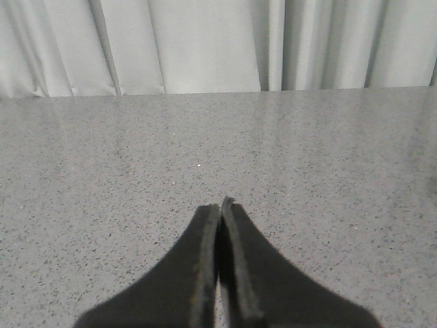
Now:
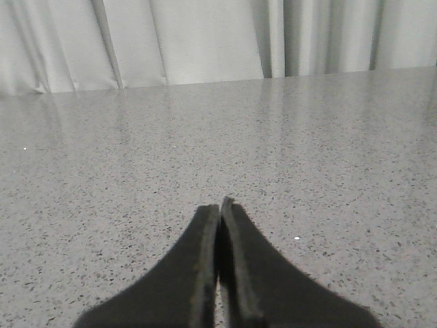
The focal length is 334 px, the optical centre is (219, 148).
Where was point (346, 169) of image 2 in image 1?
[332, 222]
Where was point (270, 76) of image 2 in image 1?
[266, 90]
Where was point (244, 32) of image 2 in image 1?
[243, 46]
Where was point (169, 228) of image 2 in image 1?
hidden
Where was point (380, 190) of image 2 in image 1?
[360, 251]
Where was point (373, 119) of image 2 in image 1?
[361, 157]
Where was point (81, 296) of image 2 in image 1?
out of view
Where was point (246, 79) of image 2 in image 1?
[244, 91]
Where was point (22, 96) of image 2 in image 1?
[21, 99]
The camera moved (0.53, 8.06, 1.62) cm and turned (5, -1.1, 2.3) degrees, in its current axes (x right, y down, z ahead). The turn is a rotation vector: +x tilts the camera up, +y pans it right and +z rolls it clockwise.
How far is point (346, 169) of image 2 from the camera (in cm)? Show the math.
In image 1: (332, 222)
Lens distortion: small
Without the rotation = (332, 222) rotated by (-5, 1.1, -2.3) degrees = (345, 249)
Parallax in y = 249 - 169 = 80 px
Pixels from centre = 249 - 148 = 101 px
Depth = (focal length * move down - pixels from centre * move ahead) / parallax = (334 * 8.06 - 101 * 1.62) / 80 = (2692.04 - 163.62) / 80 = 2528.42 / 80 = 31.6 cm
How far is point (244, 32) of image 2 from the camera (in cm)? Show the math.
In image 1: (243, 46)
Lens distortion: small
Without the rotation = (243, 46) rotated by (-5, 1.1, -2.3) degrees = (245, 76)
Parallax in y = 76 - 32 = 44 px
Pixels from centre = 76 - 148 = -72 px
Depth = (focal length * move down - pixels from centre * move ahead) / parallax = (334 * 8.06 - (-72) * 1.62) / 44 = (2692.04 - (-116.64)) / 44 = 2808.68 / 44 = 63.8 cm
